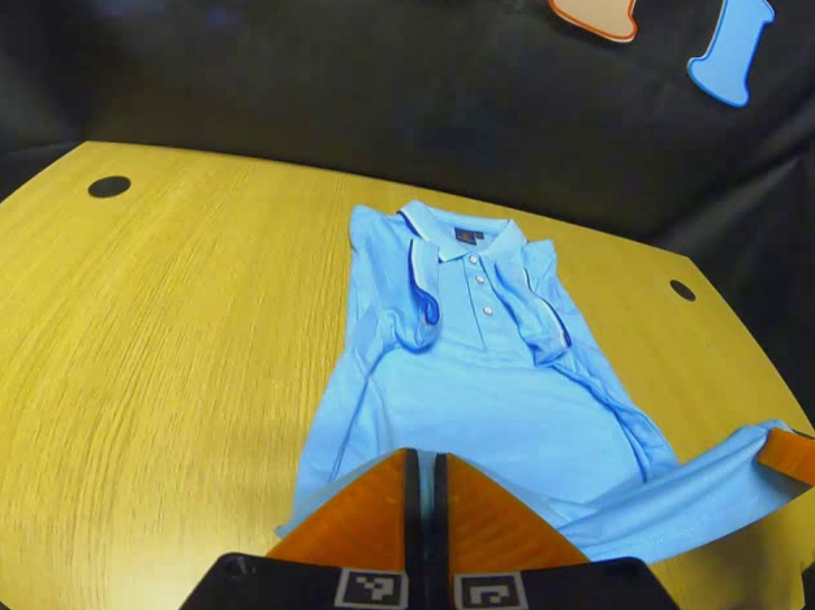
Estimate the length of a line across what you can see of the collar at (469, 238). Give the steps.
Actual size ≈ 13.2 cm
Edges: (410, 226), (520, 249)
Apparent size = √((520 - 410)² + (249 - 226)²) = 112 px
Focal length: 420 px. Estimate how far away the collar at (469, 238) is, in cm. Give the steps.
Depth = focal length · actual size / apparent size = 420 · 13.2 / 112 = 49.5 cm
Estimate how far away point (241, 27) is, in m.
0.347
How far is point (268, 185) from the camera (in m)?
0.448
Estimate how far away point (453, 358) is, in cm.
31.5
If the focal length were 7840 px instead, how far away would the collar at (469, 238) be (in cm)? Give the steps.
Depth = focal length · actual size / apparent size = 7840 · 13.2 / 112 = 924.0 cm
